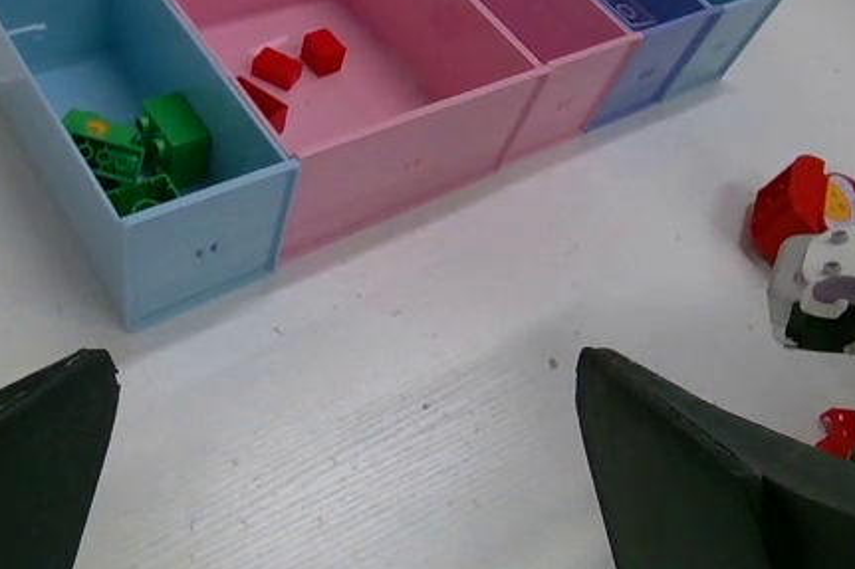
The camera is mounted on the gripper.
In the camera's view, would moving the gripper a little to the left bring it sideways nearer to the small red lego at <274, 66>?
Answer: yes
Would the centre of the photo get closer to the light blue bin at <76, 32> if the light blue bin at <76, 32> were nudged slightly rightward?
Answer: yes
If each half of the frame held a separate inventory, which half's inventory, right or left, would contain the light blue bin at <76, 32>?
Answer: left
